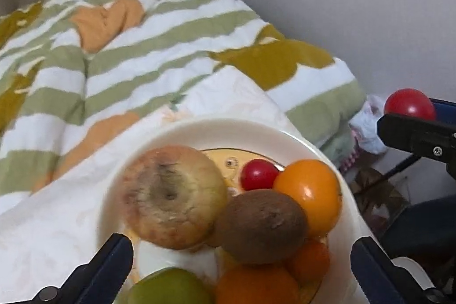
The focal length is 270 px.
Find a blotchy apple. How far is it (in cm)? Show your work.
Pixel: (175, 198)
Endpoints: (147, 241), (193, 148)
Apparent size = sqrt((193 - 147)^2 + (241 - 148)^2) = 104 px
Physical size ≈ 6.6 cm
Distance = focal length * physical size / apparent size = 270 * 6.6 / 104 = 17.1 cm
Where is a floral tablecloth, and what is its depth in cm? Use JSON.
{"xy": [25, 266], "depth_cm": 16.8}
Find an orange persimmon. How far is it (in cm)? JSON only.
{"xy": [309, 195], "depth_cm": 17.3}
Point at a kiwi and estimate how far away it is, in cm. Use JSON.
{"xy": [267, 226], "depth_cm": 13.4}
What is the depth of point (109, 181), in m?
0.185
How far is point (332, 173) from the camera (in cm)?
18.4
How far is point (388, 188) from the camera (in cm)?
75.4
